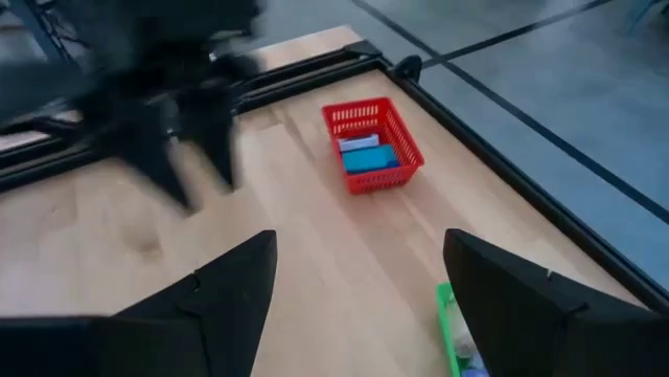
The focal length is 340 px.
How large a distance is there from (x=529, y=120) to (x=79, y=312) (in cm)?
212.8

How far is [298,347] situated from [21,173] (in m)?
0.489

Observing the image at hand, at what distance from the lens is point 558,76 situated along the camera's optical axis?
2.177 meters

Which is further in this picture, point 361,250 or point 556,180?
point 556,180

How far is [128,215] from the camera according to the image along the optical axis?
1.562 ft

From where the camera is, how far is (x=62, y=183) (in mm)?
513

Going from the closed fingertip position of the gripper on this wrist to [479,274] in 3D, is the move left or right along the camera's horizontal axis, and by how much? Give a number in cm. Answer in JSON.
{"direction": "right", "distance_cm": 2.6}

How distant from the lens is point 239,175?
52.2cm

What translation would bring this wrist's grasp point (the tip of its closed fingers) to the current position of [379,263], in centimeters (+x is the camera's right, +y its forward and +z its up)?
(4.9, 32.1, -7.9)

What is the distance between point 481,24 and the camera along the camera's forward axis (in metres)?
2.616

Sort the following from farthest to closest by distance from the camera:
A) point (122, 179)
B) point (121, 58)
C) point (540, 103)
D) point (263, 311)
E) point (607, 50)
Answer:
point (607, 50) → point (540, 103) → point (122, 179) → point (121, 58) → point (263, 311)

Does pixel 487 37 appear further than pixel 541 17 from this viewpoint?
No

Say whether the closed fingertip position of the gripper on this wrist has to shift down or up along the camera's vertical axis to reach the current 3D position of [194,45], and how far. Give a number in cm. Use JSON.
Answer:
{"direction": "up", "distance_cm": 10.5}

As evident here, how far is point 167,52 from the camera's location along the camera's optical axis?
0.203 meters

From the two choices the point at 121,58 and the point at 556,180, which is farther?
the point at 556,180

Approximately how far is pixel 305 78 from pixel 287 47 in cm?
13.9

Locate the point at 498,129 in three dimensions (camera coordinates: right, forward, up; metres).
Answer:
(0.910, 1.867, 0.313)

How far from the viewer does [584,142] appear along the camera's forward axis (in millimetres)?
1792

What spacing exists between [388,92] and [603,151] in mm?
1705

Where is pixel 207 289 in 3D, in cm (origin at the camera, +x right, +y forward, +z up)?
(-2.5, 6.7, -2.0)

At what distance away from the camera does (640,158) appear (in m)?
1.710

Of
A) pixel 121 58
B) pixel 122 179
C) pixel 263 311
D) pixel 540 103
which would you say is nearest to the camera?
pixel 263 311

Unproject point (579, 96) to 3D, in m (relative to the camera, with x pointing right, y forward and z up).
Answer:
(1.495, 2.040, 0.541)

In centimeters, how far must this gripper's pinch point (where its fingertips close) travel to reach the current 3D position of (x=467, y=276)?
3.2

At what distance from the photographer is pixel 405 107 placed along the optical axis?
0.624 m

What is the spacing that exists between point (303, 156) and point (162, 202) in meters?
0.220

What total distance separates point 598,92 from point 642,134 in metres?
0.381
